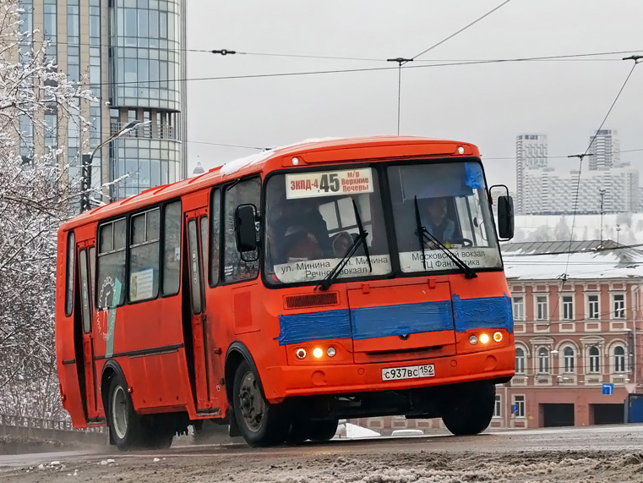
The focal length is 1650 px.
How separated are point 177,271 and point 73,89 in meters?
15.8

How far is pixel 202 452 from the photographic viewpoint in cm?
1636

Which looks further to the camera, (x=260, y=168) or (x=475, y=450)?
(x=260, y=168)

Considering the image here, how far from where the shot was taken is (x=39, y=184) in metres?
40.1

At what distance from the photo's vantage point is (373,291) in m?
15.3

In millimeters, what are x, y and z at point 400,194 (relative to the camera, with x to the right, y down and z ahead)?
(744, -448, 15630)

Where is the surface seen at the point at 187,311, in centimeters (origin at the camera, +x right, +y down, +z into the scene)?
(-141, 74, 1741)

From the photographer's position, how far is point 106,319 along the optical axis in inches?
803

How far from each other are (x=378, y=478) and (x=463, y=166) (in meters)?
5.99

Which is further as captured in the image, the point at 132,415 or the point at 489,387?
the point at 132,415

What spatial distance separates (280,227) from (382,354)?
1.51m

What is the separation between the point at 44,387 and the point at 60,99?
88.1 feet

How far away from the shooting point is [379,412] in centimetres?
1556

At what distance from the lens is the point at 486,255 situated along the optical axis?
51.7 feet

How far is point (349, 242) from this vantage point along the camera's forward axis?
50.5 ft

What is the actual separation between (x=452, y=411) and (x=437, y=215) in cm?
225

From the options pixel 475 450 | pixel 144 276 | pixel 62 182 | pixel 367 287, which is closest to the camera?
pixel 475 450

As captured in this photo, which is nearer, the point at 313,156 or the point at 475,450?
the point at 475,450

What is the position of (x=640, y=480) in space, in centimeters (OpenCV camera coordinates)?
(188, 141, 976)

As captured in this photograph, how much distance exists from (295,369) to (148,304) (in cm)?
404

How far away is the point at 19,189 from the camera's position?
3658 centimetres

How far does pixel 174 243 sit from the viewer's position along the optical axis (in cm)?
1789

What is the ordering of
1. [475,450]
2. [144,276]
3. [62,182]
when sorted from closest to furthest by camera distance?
[475,450] → [144,276] → [62,182]
